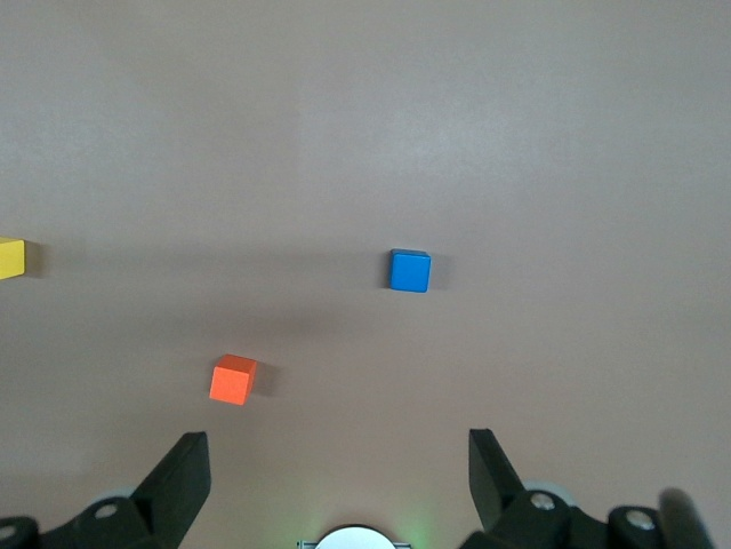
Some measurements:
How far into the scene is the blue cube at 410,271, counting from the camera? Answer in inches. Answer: 23.2 in
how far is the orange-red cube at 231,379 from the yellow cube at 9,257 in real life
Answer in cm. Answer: 34.3 cm
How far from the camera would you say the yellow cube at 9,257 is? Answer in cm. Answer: 59.8 cm
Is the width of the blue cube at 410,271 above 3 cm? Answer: yes
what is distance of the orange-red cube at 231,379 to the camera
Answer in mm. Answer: 620 mm
